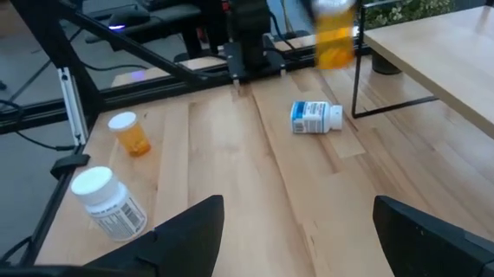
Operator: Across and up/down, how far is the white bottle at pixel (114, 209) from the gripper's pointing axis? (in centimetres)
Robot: You'd move 19.6 centimetres left and 11.2 centimetres down.
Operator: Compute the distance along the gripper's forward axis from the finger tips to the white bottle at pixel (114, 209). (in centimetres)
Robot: Around 18.4 centimetres forward.
